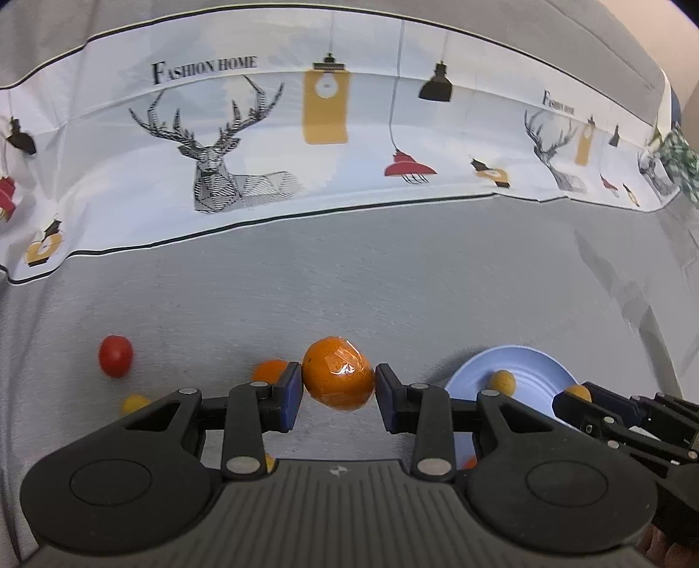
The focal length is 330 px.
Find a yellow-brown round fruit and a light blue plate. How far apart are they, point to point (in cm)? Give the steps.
Yellow-brown round fruit: pixel (338, 375), depth ≈ 14.0 cm
Light blue plate: pixel (542, 377), depth ≈ 27.4 cm
Offset in the image plane ≈ 20.9 cm
Depth offset = 27.4 − 14.0 = 13.4 cm
Total distance = √(offset in the image plane² + depth offset²) = √(20.9² + 13.4²) = 24.8 cm
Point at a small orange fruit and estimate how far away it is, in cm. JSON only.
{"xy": [268, 371], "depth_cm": 22.9}
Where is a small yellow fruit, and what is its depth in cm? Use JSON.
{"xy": [134, 399], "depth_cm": 19.6}
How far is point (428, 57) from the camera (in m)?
0.362
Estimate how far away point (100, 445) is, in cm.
5.4
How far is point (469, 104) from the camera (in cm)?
43.1
